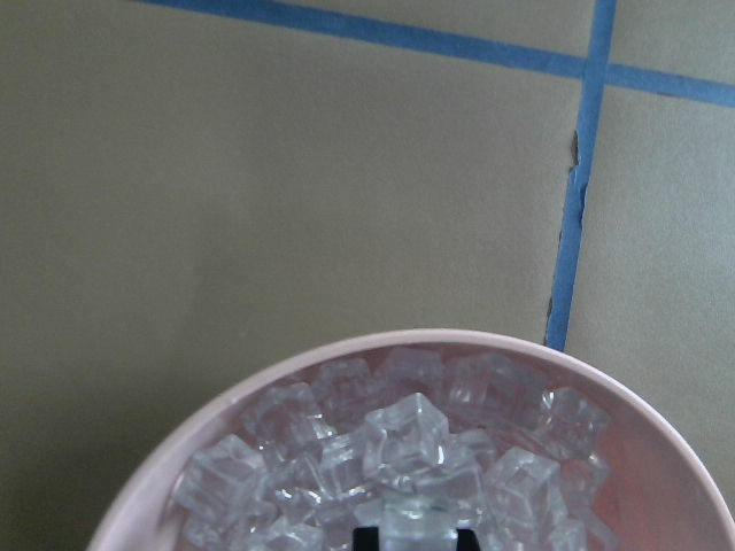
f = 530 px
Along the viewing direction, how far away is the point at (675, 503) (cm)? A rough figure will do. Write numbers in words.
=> Seventeen centimetres.
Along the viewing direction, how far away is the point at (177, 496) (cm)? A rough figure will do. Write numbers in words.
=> Eighteen centimetres.
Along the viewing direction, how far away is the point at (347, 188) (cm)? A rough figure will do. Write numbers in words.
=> Twenty-four centimetres.
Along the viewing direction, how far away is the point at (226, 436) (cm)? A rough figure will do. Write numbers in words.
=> Nineteen centimetres.
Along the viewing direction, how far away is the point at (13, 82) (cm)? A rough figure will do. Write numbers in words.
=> Twenty-two centimetres.
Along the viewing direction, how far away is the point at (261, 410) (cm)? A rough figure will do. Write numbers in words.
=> Nineteen centimetres.
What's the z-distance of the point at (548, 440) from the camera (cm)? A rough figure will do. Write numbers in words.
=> Eighteen centimetres.
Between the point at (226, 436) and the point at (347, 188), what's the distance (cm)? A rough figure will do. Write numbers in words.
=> Twelve centimetres.
